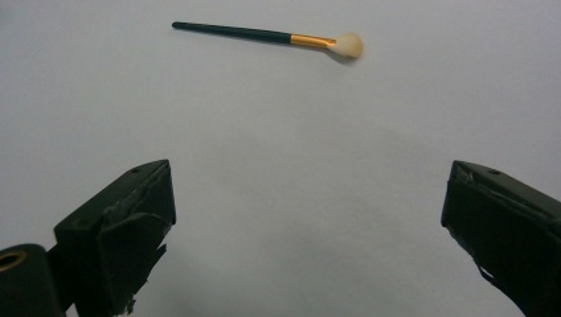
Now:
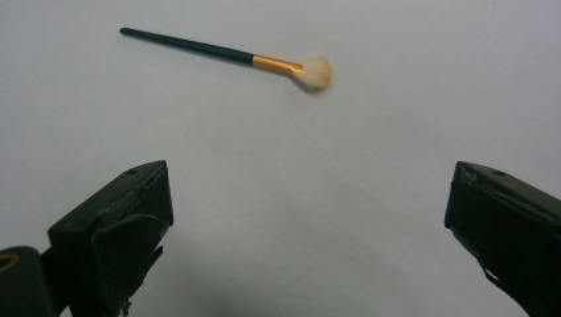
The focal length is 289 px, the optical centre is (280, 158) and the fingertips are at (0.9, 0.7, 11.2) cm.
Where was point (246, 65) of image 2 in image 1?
[284, 45]
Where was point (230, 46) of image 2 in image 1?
[270, 29]
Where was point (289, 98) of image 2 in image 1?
[321, 71]
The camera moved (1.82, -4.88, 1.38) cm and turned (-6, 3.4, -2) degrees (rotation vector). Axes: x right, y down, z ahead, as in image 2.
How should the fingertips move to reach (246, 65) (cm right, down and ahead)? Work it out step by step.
In image 1: (284, 45)
Lens distortion: small
With the camera's turn undone = (284, 45) rotated by (6, -3.4, 2) degrees = (271, 8)
Parallax in y = 8 - 65 = -57 px
Pixels from centre = 8 - 158 = -150 px
Depth = (focal length * move down - pixels from centre * move ahead) / parallax = (289 * (-4.88) - (-150) * 1.38) / (-57) = (-1410.32 - (-207)) / (-57) = -1203.32 / (-57) = 21.1 cm
Right of the camera = (x - centre x) * depth / focal length = (246 - 280) * 21.1 / 289 = -2.5 cm
Down from the camera = (y - centre y) * depth / focal length = (65 - 158) * 21.1 / 289 = -6.8 cm
Offset = (right, down, depth) - fingertips = (-2.5, -6.8, 21.1) - (0.9, 0.7, 11.2) = (-3.4, -7.5, 9.9) cm
Between the fingers? no
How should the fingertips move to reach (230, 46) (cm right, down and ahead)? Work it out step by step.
In image 1: (270, 29)
Lens distortion: small
With the camera's turn undone = (270, 29) rotated by (6, -3.4, 2) degrees = (257, -10)
Parallax in y = -10 - 46 = -56 px
Pixels from centre = -10 - 158 = -168 px
Depth = (focal length * move down - pixels from centre * move ahead) / parallax = (289 * (-4.88) - (-168) * 1.38) / (-56) = (-1410.32 - (-231.84)) / (-56) = -1178.48 / (-56) = 21.0 cm
Right of the camera = (x - centre x) * depth / focal length = (230 - 280) * 21.0 / 289 = -3.6 cm
Down from the camera = (y - centre y) * depth / focal length = (46 - 158) * 21.0 / 289 = -8.1 cm
Offset = (right, down, depth) - fingertips = (-3.6, -8.1, 21.0) - (0.9, 0.7, 11.2) = (-4.5, -8.8, 9.8) cm
Between the fingers? no
